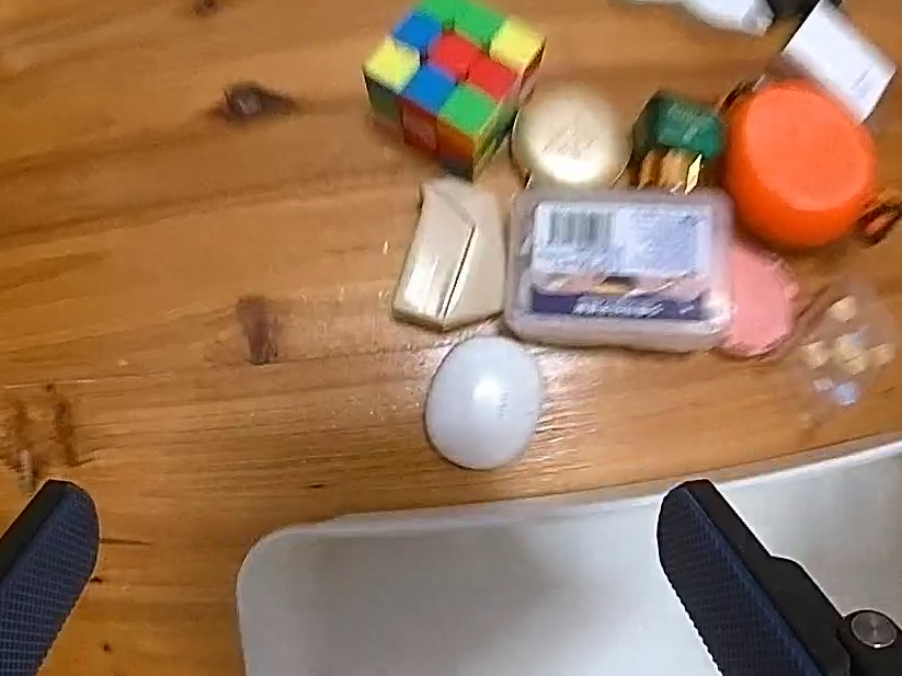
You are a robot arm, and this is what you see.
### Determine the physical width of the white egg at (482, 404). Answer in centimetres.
Close to 4.6 cm.

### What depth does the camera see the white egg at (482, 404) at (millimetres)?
The camera is 257 mm from the white egg at (482, 404).

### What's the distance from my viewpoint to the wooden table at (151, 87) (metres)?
About 0.323 m from the camera.

